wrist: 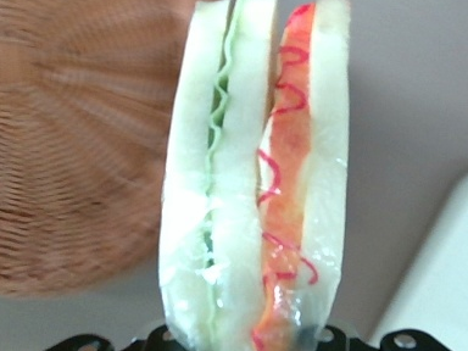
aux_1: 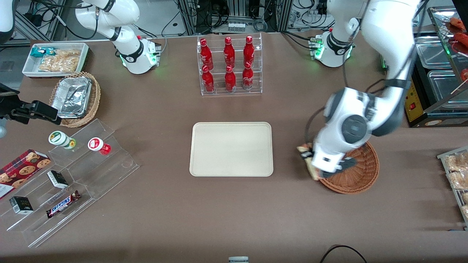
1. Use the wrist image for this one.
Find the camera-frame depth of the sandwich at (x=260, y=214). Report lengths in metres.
0.105
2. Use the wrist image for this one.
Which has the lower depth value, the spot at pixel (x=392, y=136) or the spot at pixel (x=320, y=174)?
spot at pixel (x=320, y=174)
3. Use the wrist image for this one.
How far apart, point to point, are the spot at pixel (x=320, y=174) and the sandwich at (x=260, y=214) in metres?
0.016
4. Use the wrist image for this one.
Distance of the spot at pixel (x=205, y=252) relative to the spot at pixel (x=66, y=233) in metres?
0.259
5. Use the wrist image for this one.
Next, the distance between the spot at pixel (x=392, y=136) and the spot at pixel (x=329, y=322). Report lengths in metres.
0.152
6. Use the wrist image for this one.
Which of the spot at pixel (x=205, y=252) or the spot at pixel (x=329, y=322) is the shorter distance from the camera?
spot at pixel (x=205, y=252)
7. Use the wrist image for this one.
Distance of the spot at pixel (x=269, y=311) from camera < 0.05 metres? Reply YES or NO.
NO.
